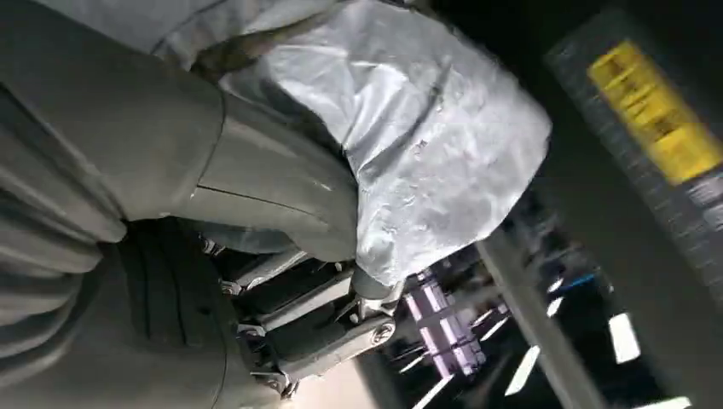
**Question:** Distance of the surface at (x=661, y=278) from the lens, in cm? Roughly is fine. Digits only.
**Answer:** 25

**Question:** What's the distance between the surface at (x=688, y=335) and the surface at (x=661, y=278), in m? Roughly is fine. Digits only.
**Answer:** 0.04

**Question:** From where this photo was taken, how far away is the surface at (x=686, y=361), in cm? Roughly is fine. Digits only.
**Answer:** 23

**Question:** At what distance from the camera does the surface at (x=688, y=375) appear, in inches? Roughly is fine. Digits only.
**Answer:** 9

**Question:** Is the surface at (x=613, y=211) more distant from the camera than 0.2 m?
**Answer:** Yes.

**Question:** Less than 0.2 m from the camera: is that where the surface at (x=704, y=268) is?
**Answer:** No.

